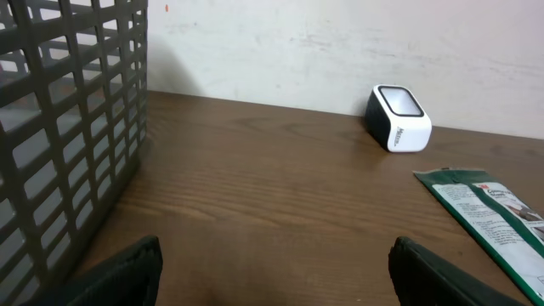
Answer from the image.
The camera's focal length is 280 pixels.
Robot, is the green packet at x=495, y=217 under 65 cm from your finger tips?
Yes

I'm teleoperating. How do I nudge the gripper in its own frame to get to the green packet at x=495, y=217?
29.2 cm to the right / 16.2 cm down / 21.6 cm forward

